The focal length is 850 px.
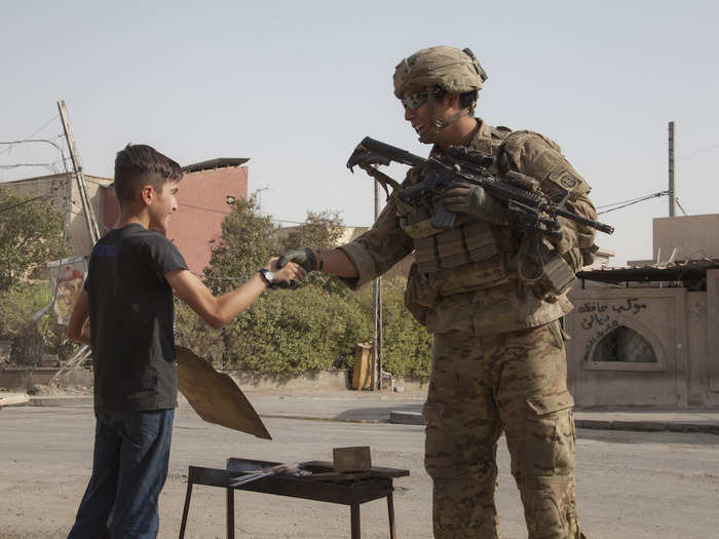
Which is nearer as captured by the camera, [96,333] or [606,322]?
[96,333]

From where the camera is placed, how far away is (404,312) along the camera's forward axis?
30.6m

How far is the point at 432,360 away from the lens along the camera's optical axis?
3514 mm

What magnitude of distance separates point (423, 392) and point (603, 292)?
13.1m

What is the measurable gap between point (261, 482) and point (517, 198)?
1.69 meters

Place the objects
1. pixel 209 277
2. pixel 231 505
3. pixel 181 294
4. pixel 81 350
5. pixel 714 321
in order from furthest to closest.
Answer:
1. pixel 209 277
2. pixel 81 350
3. pixel 714 321
4. pixel 231 505
5. pixel 181 294

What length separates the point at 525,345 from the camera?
327cm

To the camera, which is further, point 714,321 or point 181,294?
point 714,321

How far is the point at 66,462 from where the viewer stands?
339 inches

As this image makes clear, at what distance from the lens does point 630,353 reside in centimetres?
1652

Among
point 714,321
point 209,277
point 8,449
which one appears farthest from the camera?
point 209,277

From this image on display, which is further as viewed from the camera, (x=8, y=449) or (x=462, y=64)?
(x=8, y=449)

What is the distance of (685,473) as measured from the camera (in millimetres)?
8117

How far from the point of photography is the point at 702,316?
15.9m

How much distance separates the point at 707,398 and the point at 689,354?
2.90ft

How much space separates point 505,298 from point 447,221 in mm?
380

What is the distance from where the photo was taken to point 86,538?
10.5ft

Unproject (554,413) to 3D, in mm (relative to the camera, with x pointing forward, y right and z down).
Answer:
(3189, 734, 542)

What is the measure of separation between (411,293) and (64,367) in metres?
20.4

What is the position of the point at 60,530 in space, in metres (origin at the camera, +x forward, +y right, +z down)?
(5.28, -1.87, 1.63)

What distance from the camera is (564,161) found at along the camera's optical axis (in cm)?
341

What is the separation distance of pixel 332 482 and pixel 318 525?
80.0 inches

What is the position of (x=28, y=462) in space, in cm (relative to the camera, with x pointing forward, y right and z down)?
(857, -336, 196)
